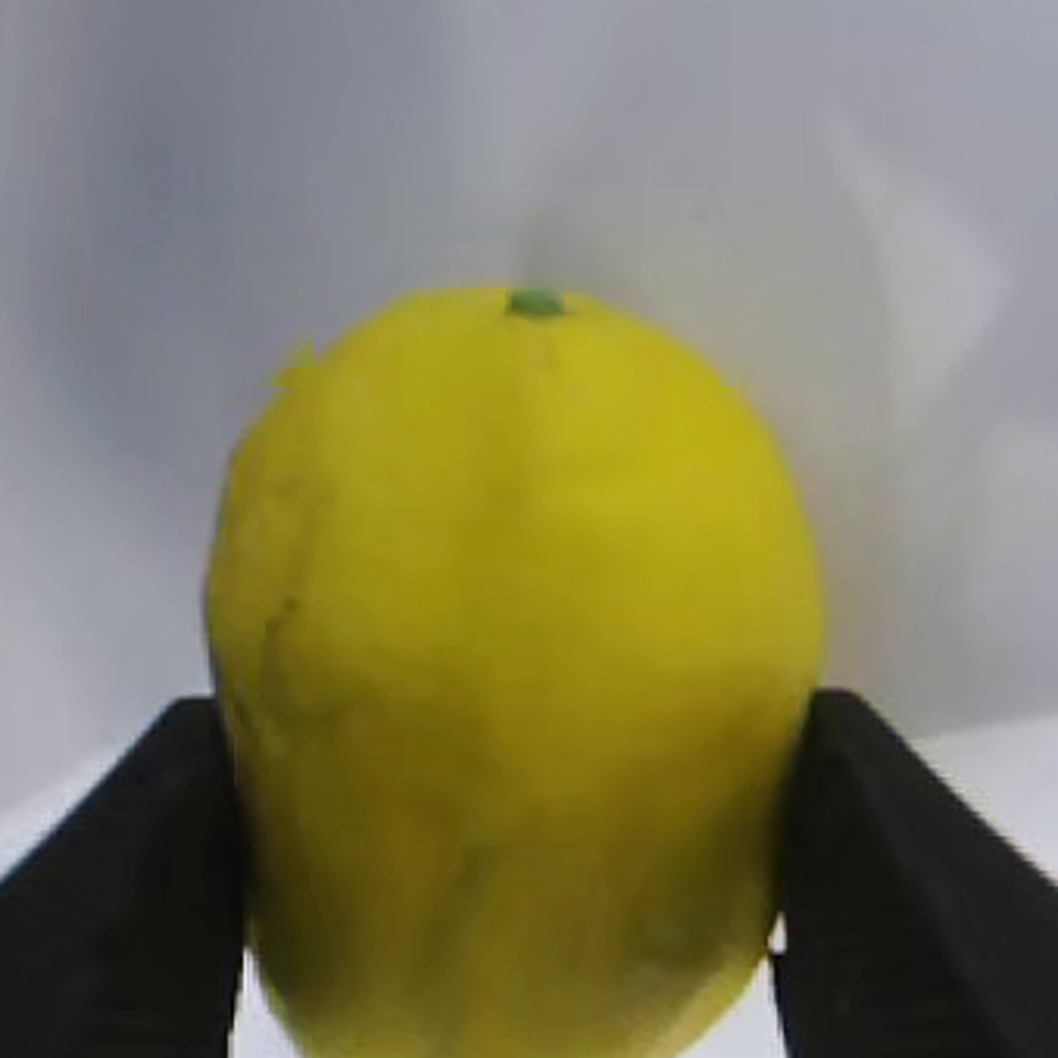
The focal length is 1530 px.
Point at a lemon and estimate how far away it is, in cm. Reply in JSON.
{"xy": [519, 616], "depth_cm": 10.2}
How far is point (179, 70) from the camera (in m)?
0.155
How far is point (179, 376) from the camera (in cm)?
16.8
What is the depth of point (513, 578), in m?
0.102
